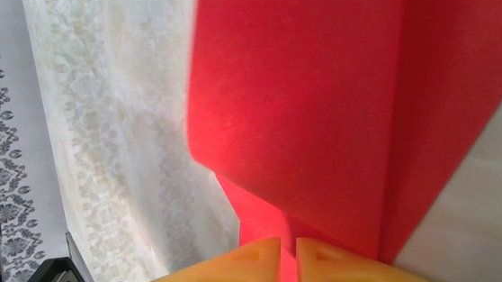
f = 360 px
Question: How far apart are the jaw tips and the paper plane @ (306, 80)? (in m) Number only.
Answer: 0.046

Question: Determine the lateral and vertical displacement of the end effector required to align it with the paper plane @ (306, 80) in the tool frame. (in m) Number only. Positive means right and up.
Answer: 0.004, 0.045

